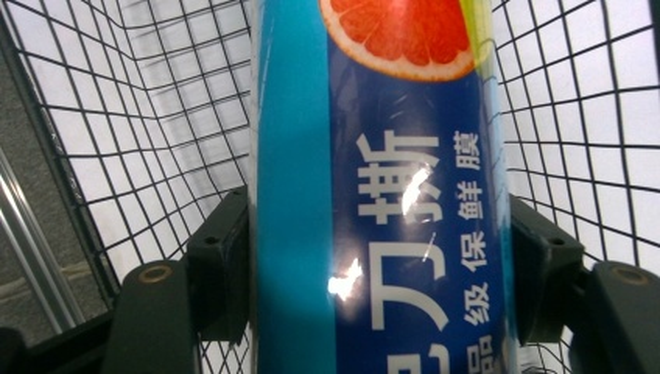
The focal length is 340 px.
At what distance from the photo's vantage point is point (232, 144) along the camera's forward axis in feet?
0.52

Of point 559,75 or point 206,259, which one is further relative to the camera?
point 559,75

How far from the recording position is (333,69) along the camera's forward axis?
0.196ft

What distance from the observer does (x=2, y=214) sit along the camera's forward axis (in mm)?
861

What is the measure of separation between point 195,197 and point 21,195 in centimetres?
99.9

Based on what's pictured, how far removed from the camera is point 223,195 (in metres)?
0.16

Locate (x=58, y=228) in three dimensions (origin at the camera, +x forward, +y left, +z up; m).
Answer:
(0.874, 0.709, -0.107)

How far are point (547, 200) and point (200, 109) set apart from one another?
169 mm

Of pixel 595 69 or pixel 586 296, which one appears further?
pixel 595 69

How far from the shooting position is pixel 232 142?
0.521ft

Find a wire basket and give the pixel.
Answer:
[133, 117]

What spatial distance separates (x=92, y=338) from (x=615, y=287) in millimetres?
96

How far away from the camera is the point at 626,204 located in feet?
0.52

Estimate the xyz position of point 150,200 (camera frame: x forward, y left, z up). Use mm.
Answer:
(161, 86, -6)

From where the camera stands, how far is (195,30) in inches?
5.91

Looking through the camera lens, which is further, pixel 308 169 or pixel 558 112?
pixel 558 112

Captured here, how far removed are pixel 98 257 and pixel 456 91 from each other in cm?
9.9

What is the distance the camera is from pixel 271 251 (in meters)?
0.06
